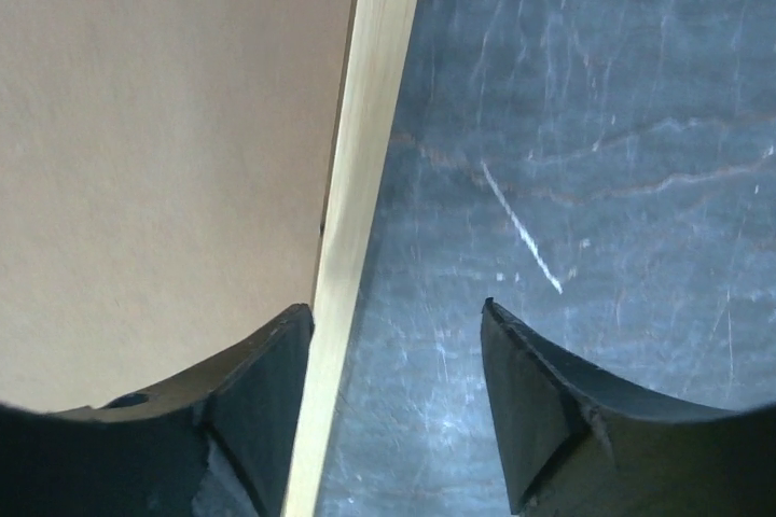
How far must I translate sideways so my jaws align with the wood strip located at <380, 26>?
left 0.4cm

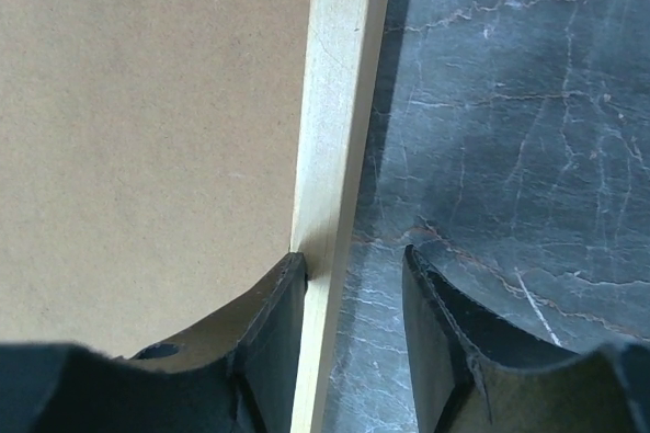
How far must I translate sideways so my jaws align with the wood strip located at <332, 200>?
left 0.6cm

